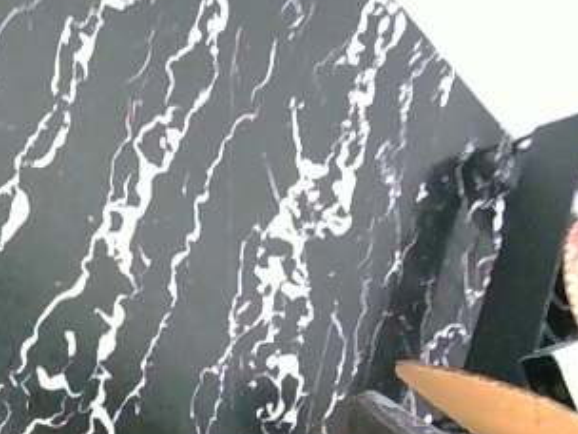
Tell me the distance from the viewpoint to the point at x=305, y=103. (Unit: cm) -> 49.6
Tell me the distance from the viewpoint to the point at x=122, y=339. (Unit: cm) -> 35.5
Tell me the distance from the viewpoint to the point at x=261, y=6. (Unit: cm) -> 48.9
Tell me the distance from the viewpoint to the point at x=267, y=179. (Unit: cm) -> 45.4
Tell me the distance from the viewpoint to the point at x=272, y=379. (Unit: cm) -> 41.9
